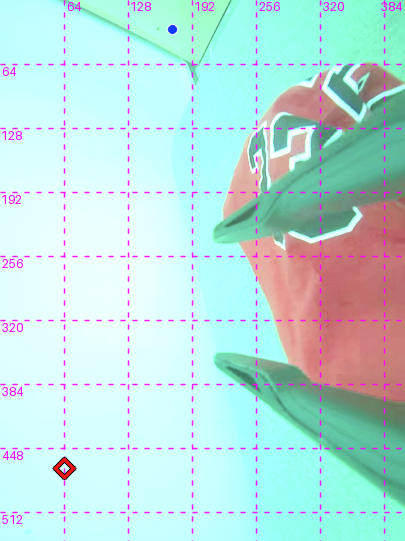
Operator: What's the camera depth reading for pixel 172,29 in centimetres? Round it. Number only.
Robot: 113
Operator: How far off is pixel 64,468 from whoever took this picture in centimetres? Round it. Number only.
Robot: 35
